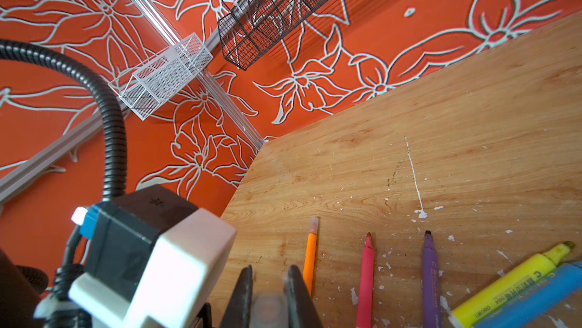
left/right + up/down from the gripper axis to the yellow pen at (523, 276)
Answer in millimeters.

right by 228 mm, then down by 93 mm

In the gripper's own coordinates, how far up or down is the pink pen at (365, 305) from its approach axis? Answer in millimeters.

down by 184 mm

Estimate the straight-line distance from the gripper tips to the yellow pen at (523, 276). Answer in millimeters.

255 mm

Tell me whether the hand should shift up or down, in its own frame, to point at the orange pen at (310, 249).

down

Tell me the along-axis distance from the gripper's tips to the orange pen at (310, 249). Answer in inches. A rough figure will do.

8 in

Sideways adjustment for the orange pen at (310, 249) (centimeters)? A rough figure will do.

right by 7 cm

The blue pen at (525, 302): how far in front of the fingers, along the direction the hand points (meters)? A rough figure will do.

0.05 m

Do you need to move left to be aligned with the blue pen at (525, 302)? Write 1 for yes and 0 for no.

0

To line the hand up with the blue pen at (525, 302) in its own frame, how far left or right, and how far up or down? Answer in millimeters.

right by 217 mm, then down by 101 mm

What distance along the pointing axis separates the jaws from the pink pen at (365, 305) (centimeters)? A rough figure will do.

10 cm

